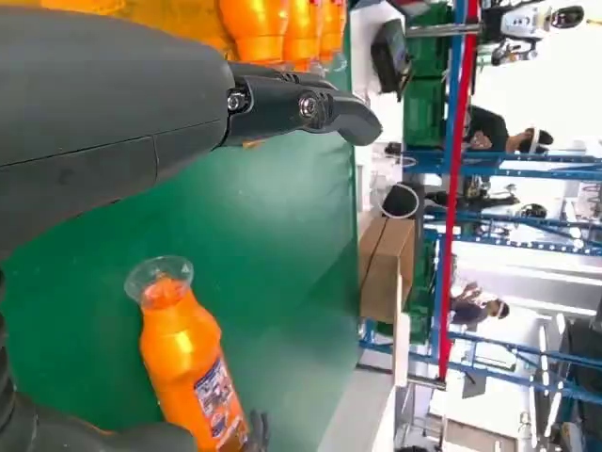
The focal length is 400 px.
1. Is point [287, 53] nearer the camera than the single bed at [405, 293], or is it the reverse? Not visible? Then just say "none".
none
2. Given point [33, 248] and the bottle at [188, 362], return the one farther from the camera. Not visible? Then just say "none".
The bottle at [188, 362]
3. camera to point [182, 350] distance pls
338mm
